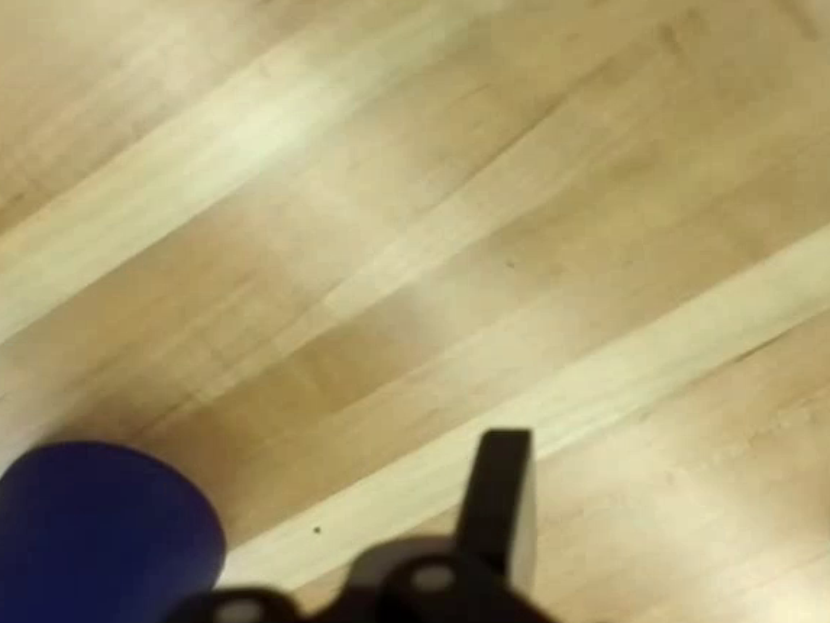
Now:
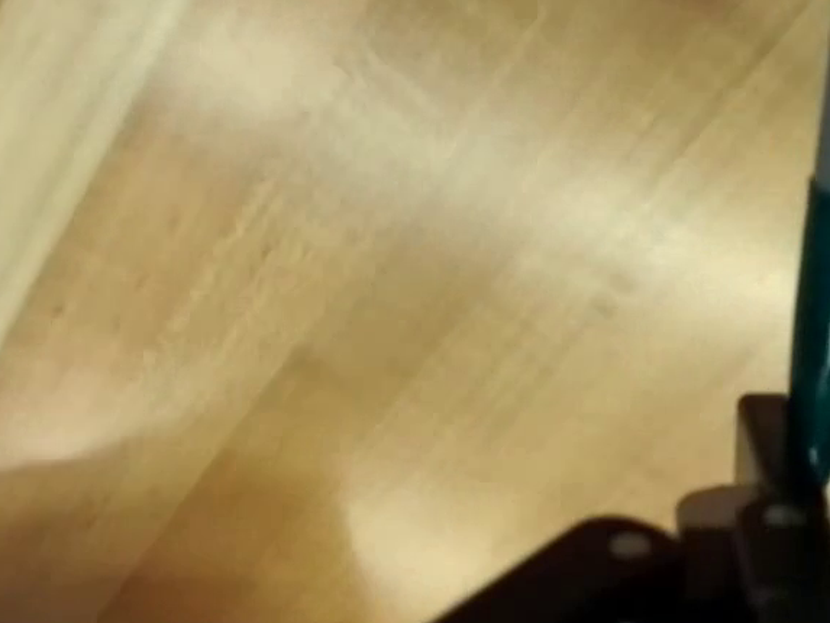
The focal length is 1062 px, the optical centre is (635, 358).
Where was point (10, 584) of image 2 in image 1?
out of view
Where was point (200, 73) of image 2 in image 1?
[547, 494]
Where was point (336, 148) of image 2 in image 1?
[594, 545]
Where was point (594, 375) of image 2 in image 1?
out of view
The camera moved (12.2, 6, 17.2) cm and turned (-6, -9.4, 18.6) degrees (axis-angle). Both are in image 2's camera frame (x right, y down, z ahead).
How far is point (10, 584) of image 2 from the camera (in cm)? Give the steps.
Same point in image 1: out of view, so can't triangulate
Depth by eye ~ 27.7 cm
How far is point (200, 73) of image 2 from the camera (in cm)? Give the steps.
Same point in image 1: (547, 494)
Lens distortion: small
Corrected for the turn = (547, 494) rotated by (6, 9.4, -18.6) degrees = (749, 377)
Parallax in x = 749 - 200 = 549 px
Pixels from centre = 749 - 635 = 114 px
Depth = (focal length * move right - pixels from centre * move ahead) / parallax = (1062 * 12.2 - 114 * 17.2) / 549 = (12956.4 - 1960.8) / 549 = 10995.6 / 549 = 20.0 cm
